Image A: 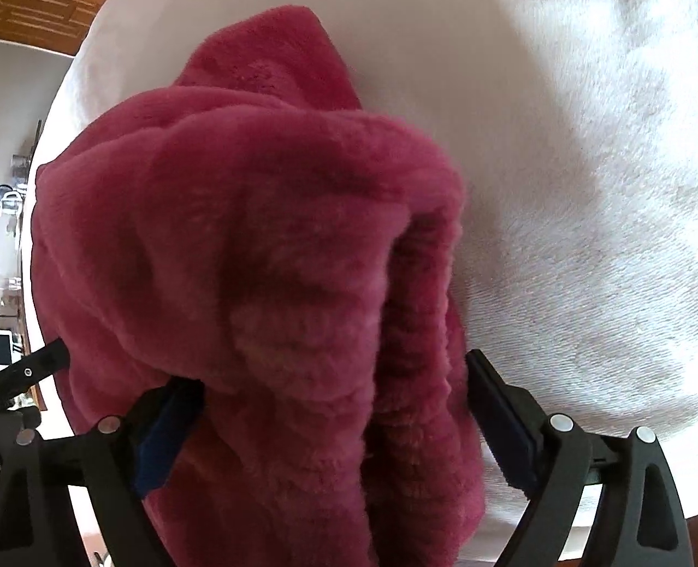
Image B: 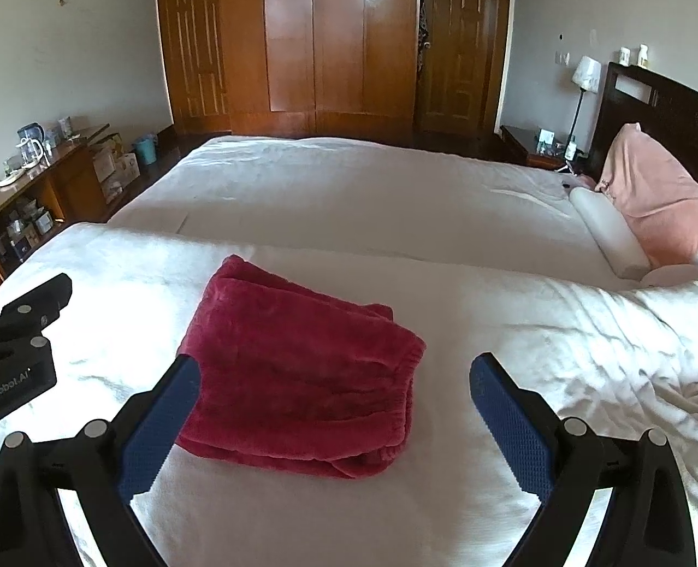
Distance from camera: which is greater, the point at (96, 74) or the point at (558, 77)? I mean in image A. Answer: point at (96, 74)
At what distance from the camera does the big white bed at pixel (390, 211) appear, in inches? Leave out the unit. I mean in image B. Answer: 41.6
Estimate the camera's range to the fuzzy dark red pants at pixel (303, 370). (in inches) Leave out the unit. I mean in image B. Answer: 15.9
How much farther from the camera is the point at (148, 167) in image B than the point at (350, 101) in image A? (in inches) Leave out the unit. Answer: 100.8
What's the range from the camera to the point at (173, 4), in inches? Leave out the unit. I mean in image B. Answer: 86.5
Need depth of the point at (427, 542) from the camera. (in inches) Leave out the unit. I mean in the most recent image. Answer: 12.2
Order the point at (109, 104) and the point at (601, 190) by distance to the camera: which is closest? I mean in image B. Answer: point at (601, 190)
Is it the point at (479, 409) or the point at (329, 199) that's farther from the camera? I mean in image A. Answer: point at (479, 409)
